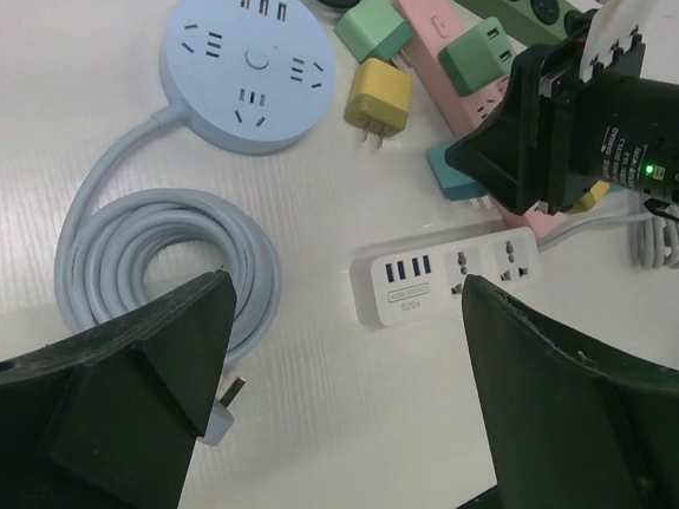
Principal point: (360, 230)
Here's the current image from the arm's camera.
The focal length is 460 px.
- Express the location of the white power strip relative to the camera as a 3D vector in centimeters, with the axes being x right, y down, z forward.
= (2.8, 3.9, 31.6)
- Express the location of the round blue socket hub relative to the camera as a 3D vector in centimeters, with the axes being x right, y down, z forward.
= (-6.8, -10.1, 28.5)
